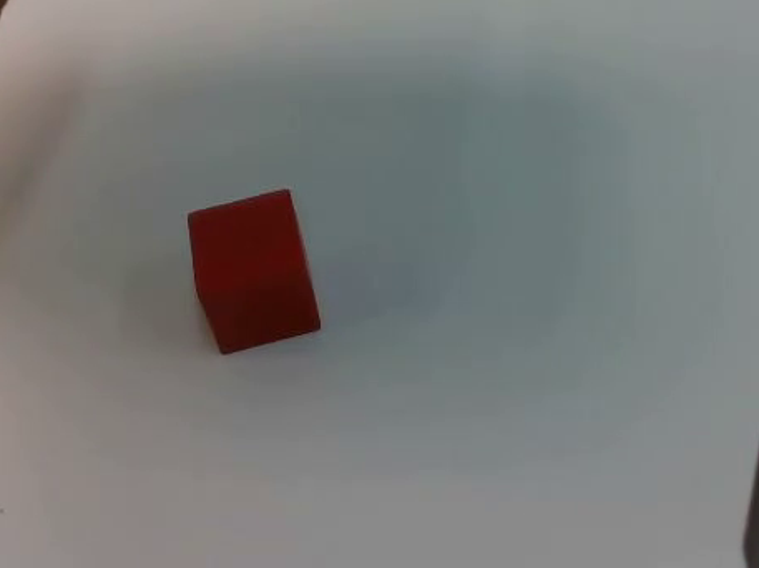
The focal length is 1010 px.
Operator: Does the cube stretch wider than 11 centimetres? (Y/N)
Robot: N
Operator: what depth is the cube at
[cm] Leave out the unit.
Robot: 44.5
